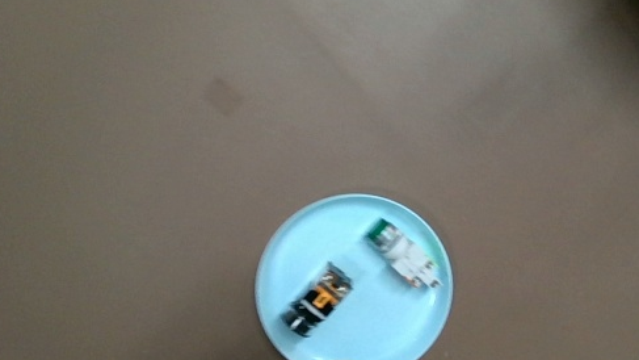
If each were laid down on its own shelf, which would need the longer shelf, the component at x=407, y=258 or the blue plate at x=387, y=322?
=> the blue plate
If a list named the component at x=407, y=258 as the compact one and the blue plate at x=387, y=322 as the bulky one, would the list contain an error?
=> no
